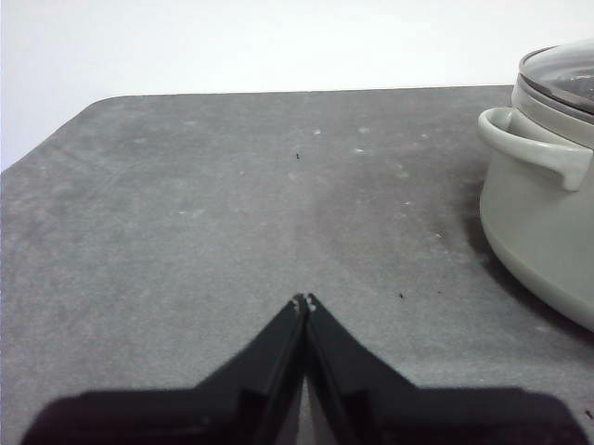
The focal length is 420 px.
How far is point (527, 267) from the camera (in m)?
0.27
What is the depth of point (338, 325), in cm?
10.8
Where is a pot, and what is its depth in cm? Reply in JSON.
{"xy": [536, 197], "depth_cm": 25.3}
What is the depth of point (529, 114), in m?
0.26
